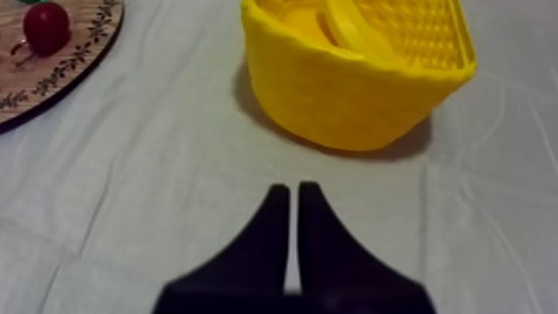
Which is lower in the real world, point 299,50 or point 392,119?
point 392,119
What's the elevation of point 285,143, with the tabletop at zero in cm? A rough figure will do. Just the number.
0
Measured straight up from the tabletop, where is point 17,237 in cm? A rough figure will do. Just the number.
0
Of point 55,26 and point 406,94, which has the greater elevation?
point 406,94
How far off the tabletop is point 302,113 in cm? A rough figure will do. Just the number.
4
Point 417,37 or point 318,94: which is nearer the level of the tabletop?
point 417,37
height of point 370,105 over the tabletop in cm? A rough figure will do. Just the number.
7
